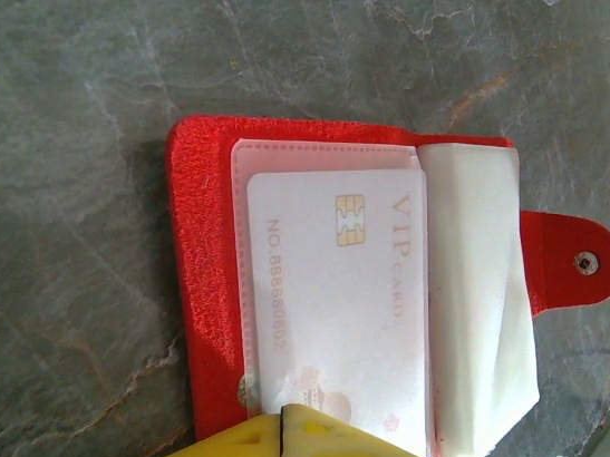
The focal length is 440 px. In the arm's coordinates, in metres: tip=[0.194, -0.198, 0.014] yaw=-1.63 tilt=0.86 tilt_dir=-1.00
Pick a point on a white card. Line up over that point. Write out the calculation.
White card: pixel (337, 236)
Going straight down, the gripper lands at: (268, 423)
Gap right in the image ≈ 0.011 m
Gap up in the image ≈ 0.042 m
Image right, in the arm's axes = (cos(yaw), sin(yaw)) = (cos(-1.63), sin(-1.63)) = (-0.059, -0.998)
Image up, in the arm's axes = (-sin(yaw), cos(yaw)) = (0.998, -0.059)
Move = gap right × image right + gap up × image up = 0.011 × (-0.059, -0.998) + 0.042 × (0.998, -0.059) = (0.041, -0.013) m
Target = tip + move = (0.194, -0.198) + (0.041, -0.013) = (0.235, -0.211) m
Distance to move = √(0.041² + (-0.013)²) = 0.043 m
Lined up already (within 0.02 m)? 0.043 ≥ 0.02, so no
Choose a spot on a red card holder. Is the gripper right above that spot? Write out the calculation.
Red card holder: pixel (201, 142)
Going straight down, the gripper lands at: (268, 423)
Gap right in the image ≈ -0.022 m
Gap up in the image ≈ 0.057 m
Image right, in the arm's axes = (cos(yaw), sin(yaw)) = (cos(-1.63), sin(-1.63)) = (-0.059, -0.998)
Image up, in the arm's axes = (-sin(yaw), cos(yaw)) = (0.998, -0.059)
Move = gap right × image right + gap up × image up = -0.022 × (-0.059, -0.998) + 0.057 × (0.998, -0.059) = (0.058, 0.019) m
Target = tip + move = (0.194, -0.198) + (0.058, 0.019) = (0.252, -0.179) m
Distance to move = √(0.058² + 0.019²) = 0.061 m
Lined up (within 0.02 m)? 0.061 ≥ 0.02, so no
